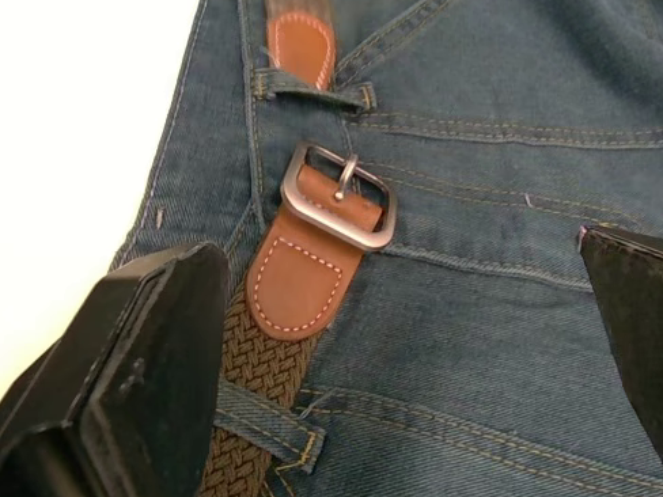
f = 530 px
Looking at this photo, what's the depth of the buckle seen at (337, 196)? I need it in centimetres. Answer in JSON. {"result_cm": 18.4}
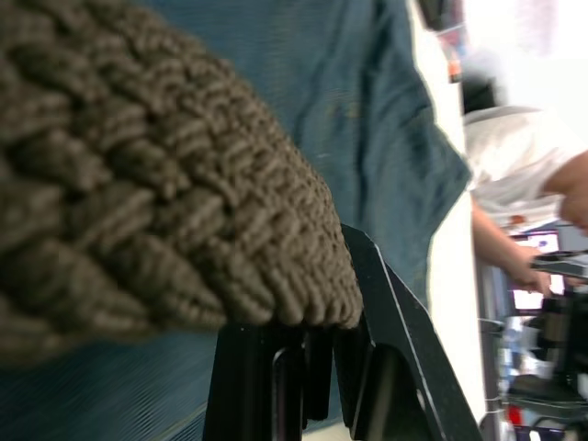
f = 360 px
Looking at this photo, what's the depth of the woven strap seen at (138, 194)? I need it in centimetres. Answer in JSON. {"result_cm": 4.7}
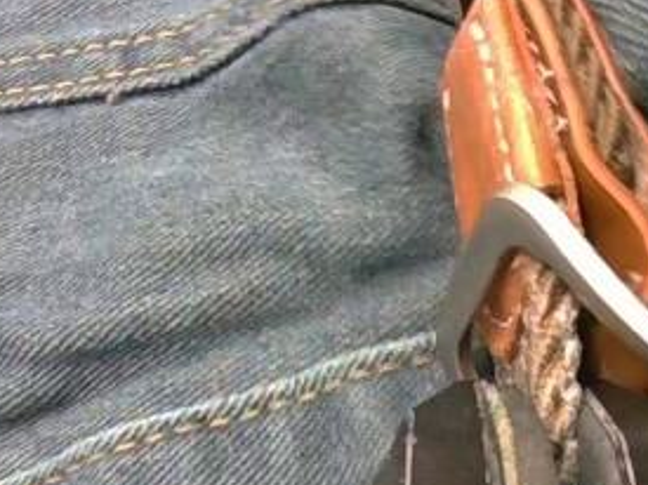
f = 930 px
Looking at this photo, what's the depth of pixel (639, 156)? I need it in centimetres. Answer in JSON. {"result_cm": 9.3}
